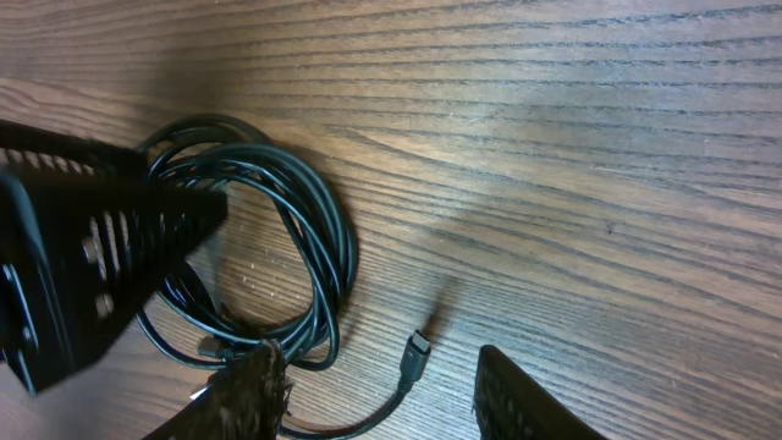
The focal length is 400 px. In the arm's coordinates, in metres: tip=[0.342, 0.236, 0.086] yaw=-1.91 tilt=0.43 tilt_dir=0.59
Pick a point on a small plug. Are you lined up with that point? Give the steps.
Small plug: at (419, 347)
Going straight down, the gripper lands at: (459, 261)
Gap right in the image ≈ -0.017 m
Gap up in the image ≈ -0.043 m
Image right, in the arm's axes = (cos(yaw), sin(yaw)) = (cos(-1.91), sin(-1.91)) = (-0.333, -0.943)
Image up, in the arm's axes = (-sin(yaw), cos(yaw)) = (0.943, -0.333)
Move = gap right × image right + gap up × image up = -0.017 × (-0.333, -0.943) + (-0.043) × (0.943, -0.333) = (-0.035, 0.030) m
Target = tip + move = (0.342, 0.236) + (-0.035, 0.030) = (0.307, 0.266) m
Length of the move = √((-0.035)² + 0.030²) = 0.046 m
Lined up (within 0.02 m)? 0.046 ≥ 0.02, so no
